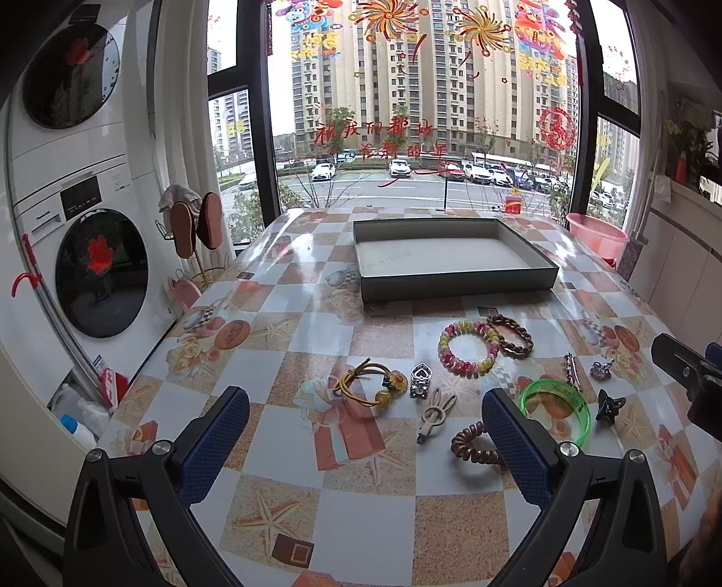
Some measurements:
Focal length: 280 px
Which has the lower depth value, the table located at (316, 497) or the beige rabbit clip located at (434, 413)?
The nearer one is the table.
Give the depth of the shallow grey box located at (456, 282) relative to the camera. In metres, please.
Somewhere near 0.317 m.
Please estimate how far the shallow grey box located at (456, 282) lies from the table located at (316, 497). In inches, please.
Approximately 10.5 in.
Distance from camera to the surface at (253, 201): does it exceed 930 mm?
Yes.
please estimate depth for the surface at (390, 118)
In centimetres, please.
Roughly 109.4 cm from the viewpoint.
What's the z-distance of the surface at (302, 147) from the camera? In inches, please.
The depth is 47.4 in.
